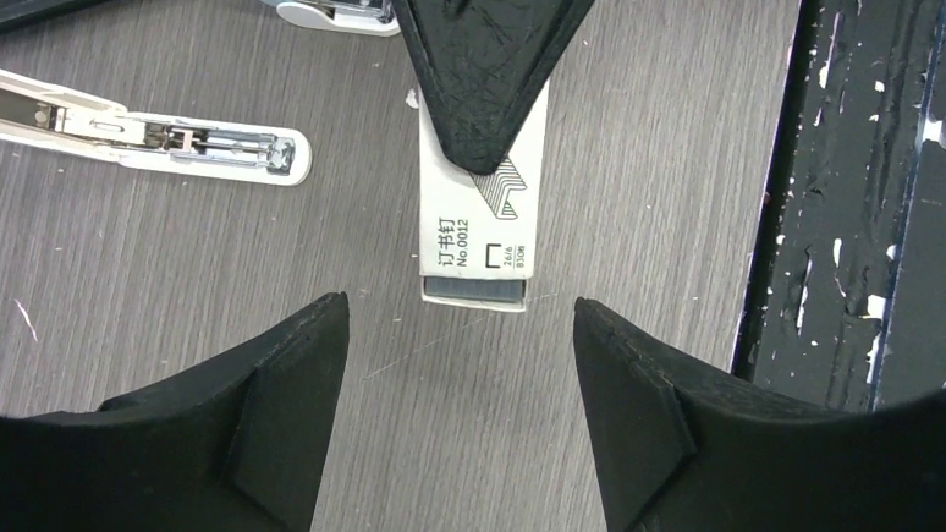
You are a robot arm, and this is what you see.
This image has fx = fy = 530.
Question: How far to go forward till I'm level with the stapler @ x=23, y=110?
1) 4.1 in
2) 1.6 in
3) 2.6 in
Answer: 1)

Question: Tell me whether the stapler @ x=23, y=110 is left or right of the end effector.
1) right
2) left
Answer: 2)

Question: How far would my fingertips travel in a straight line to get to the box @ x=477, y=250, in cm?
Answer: 2.3 cm

